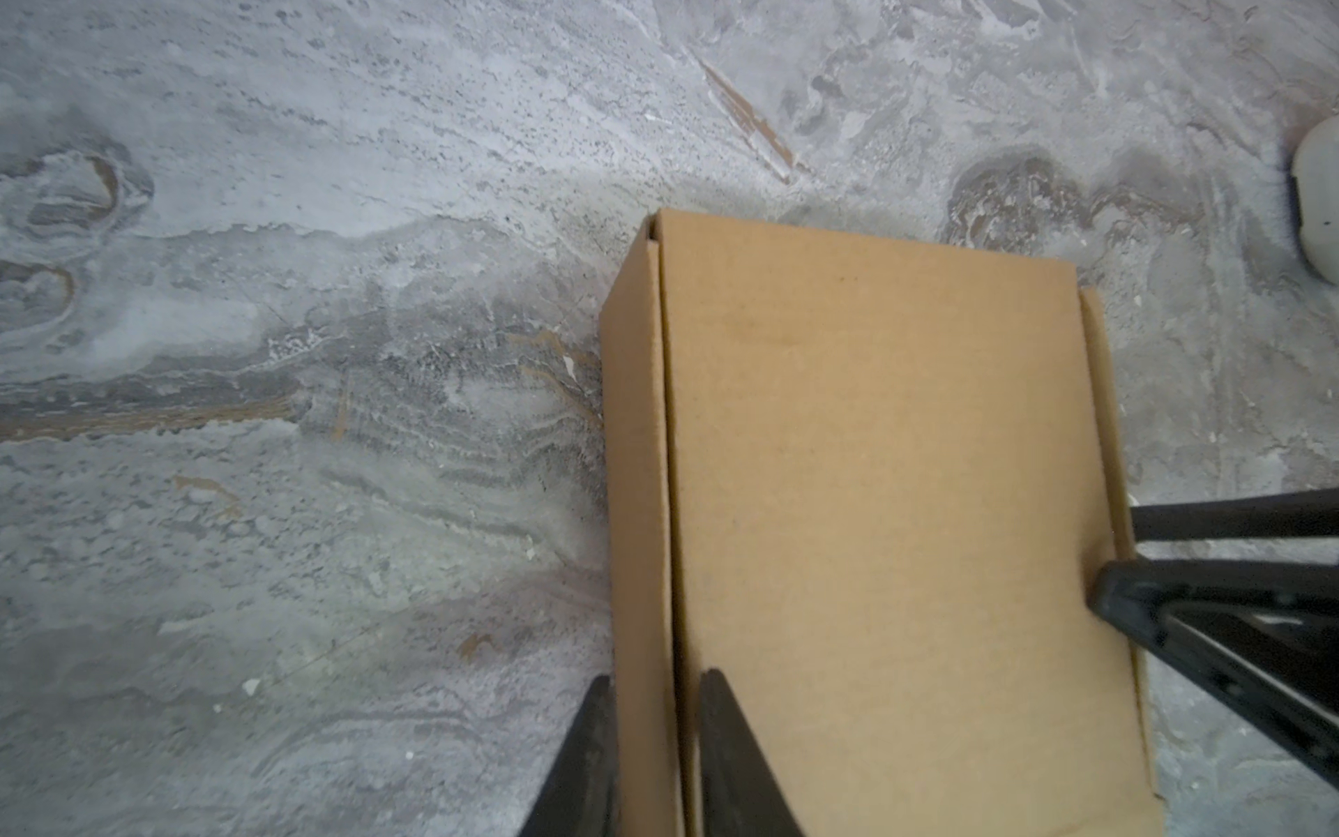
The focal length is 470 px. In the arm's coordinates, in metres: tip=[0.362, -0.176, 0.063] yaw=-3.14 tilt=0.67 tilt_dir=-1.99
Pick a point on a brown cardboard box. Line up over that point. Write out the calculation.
Brown cardboard box: pixel (872, 515)
Spot straight below the gripper: (636, 683)
Offset right in the image ≈ 0.057 m
Offset up in the image ≈ 0.034 m
Image right, in the arm's axes = (cos(yaw), sin(yaw)) = (cos(-3.14), sin(-3.14)) = (-1.000, -0.002)
Image up, in the arm's axes = (-sin(yaw), cos(yaw)) = (0.002, -1.000)
Move = offset right × image right + offset up × image up = 0.057 × (-1.000, -0.002) + 0.034 × (0.002, -1.000) = (-0.057, -0.034) m
New position = tip + move = (0.362, -0.176) + (-0.057, -0.034) = (0.305, -0.210) m
Distance to move = √((-0.057)² + (-0.034)²) = 0.066 m
Lined up before the move (within 0.02 m)? 0.066 ≥ 0.02, so no
